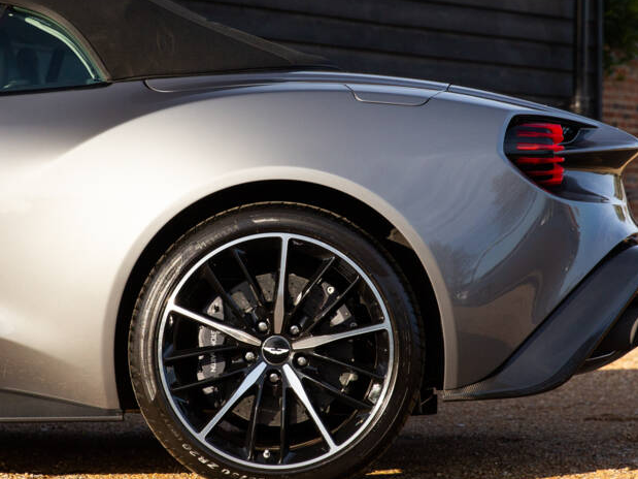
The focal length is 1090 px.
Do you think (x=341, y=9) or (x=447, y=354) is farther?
(x=341, y=9)

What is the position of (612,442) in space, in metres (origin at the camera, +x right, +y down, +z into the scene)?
(1.05, 0.73, 3.96)

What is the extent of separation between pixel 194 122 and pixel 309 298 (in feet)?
1.91

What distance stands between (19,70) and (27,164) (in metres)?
0.34

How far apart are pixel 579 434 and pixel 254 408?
1766mm

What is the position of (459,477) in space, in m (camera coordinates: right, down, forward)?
(0.42, 0.72, 3.32)

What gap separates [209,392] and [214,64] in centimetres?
96

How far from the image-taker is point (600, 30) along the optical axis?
10.3 m

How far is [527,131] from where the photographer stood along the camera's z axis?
3117 millimetres

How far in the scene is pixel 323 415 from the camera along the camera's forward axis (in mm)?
2971

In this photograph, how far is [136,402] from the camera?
3.01 m

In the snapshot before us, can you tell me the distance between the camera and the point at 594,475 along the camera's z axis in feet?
11.0

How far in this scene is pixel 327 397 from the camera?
300 cm

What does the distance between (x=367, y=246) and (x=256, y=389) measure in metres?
0.49

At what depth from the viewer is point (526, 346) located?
3.02 m

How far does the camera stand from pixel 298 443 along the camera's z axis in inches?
119

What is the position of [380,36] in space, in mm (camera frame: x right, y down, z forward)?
(521, -1710, 9217)

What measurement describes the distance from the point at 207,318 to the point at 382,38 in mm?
6618

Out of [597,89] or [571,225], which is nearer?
[571,225]

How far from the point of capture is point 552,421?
4.60m

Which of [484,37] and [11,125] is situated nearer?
[11,125]
